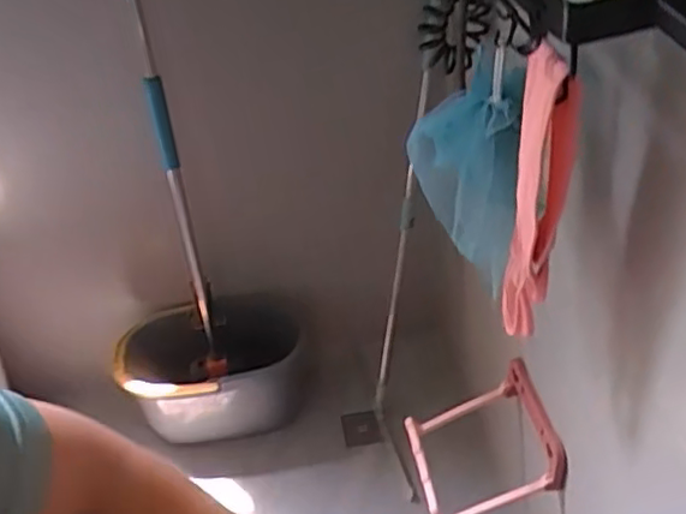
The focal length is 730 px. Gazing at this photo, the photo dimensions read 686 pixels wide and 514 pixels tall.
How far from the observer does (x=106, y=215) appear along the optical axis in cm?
157.6

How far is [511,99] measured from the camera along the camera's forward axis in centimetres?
81.6

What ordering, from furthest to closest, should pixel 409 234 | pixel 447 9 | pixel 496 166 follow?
pixel 409 234 → pixel 447 9 → pixel 496 166

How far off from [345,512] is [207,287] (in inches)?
22.60

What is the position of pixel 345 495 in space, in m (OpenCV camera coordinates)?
(0.005, 0.519, 1.590)

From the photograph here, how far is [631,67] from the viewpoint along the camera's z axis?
735mm

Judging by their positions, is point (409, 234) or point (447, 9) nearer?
point (447, 9)

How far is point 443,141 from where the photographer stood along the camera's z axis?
863 millimetres

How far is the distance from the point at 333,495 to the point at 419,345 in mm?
381

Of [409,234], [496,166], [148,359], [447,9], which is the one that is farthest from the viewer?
[148,359]

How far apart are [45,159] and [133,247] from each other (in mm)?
259

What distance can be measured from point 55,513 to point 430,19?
98.6 centimetres

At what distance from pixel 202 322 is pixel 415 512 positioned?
61.5 centimetres

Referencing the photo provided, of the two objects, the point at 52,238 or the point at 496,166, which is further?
the point at 52,238

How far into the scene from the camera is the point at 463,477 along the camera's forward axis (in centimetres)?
136.1

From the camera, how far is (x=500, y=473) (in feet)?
4.347

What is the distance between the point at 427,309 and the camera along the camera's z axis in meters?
1.612

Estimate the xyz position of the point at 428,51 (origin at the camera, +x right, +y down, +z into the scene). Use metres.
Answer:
(0.141, -0.340, 1.209)

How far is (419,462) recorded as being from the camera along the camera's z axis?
1280 millimetres

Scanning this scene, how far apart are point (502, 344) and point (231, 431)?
645 mm

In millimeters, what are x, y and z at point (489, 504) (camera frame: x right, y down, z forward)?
(239, 404, 1193)

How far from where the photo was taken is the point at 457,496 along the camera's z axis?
4.444 ft

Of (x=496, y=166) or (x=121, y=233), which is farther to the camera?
(x=121, y=233)
